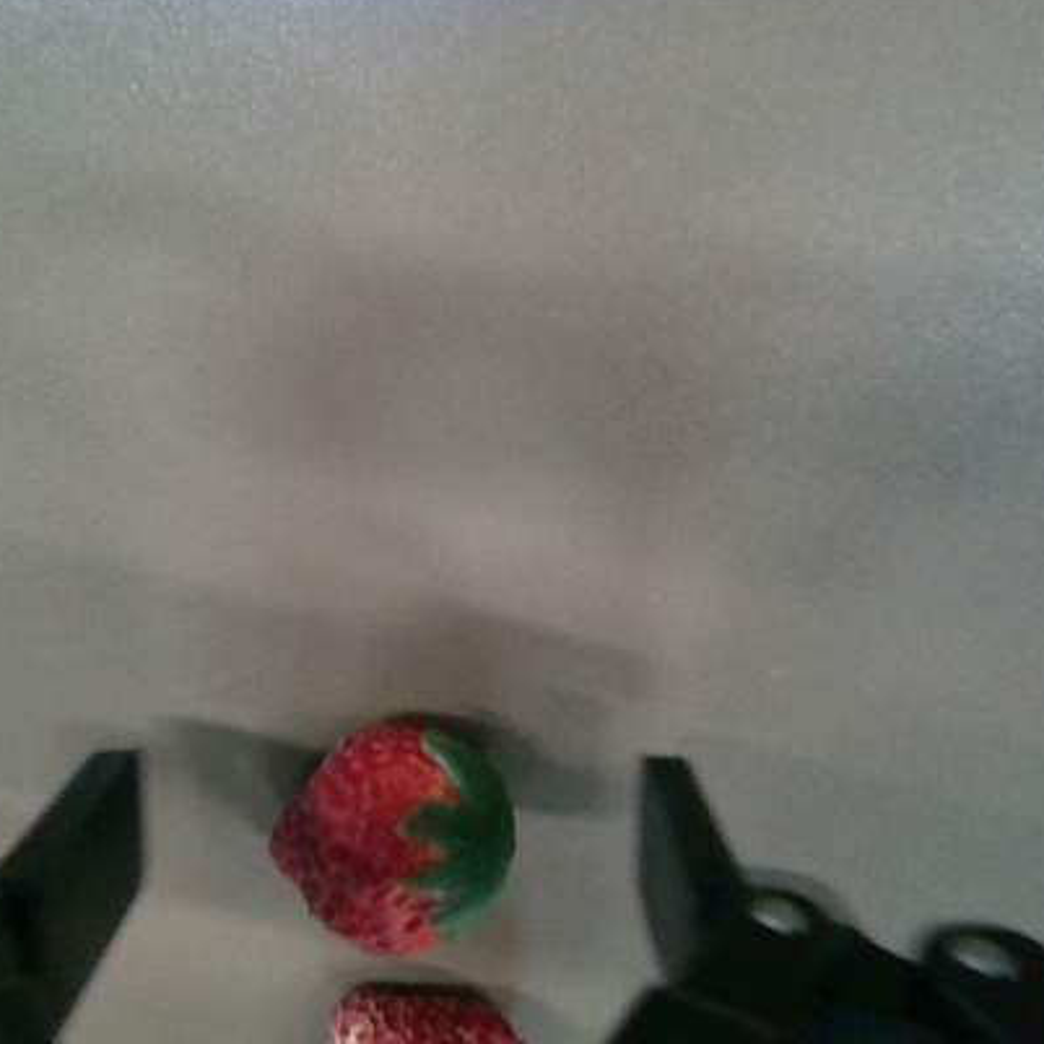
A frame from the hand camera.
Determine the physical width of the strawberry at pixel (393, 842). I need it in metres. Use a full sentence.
From the image, the width of the strawberry at pixel (393, 842) is estimated at 0.032 m.

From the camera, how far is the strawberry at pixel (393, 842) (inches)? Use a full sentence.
Looking through the camera, the strawberry at pixel (393, 842) is about 5.4 in away.

